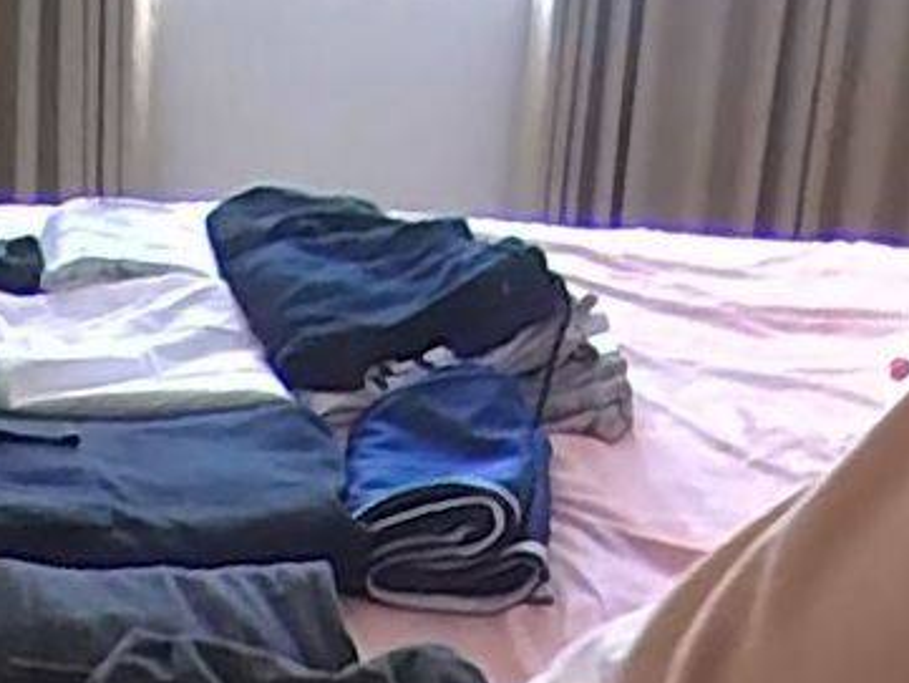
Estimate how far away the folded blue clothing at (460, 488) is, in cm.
110.8
